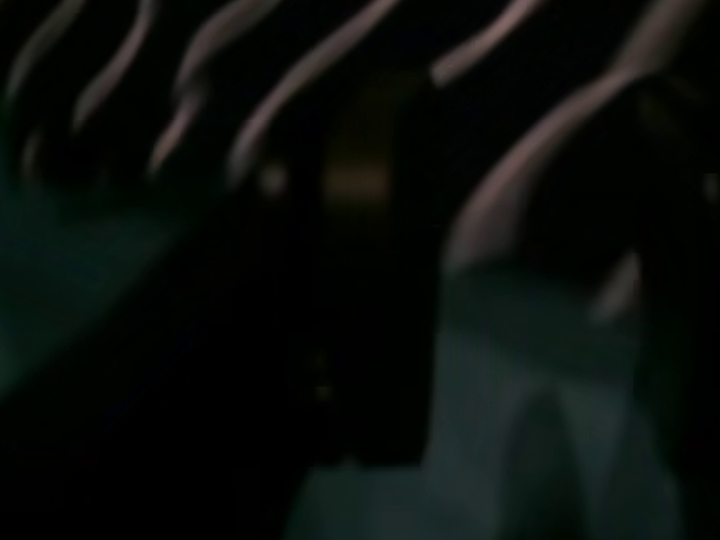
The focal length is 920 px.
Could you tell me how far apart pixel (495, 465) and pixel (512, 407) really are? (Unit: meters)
That's roughly 0.012 m.

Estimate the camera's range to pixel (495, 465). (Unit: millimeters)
Approximately 179 mm.

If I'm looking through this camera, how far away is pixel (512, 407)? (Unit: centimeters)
Pixel (512, 407) sits about 17.7 cm away.

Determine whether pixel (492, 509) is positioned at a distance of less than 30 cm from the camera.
yes

